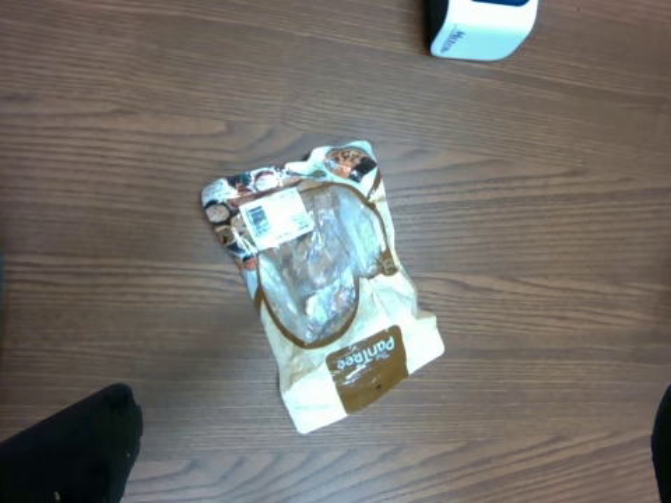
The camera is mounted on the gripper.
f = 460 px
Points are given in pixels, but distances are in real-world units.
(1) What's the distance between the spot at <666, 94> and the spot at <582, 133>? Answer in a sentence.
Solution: The distance from the spot at <666, 94> to the spot at <582, 133> is 13.5 cm.
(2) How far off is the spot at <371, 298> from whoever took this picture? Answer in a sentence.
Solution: The photo places the spot at <371, 298> at a depth of 38.8 cm.
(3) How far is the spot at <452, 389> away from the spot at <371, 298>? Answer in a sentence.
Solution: The vector from the spot at <452, 389> to the spot at <371, 298> has a length of 13.2 cm.
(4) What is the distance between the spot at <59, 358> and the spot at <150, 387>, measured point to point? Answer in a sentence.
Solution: The spot at <59, 358> and the spot at <150, 387> sit about 7.0 cm from each other.
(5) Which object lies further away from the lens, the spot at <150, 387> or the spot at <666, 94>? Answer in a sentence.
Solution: Of the spot at <150, 387> and the spot at <666, 94>, the camera is farther from the spot at <666, 94>.
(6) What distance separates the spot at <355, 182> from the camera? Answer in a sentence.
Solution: Along the camera's viewing axis, the spot at <355, 182> is 39.6 cm out.
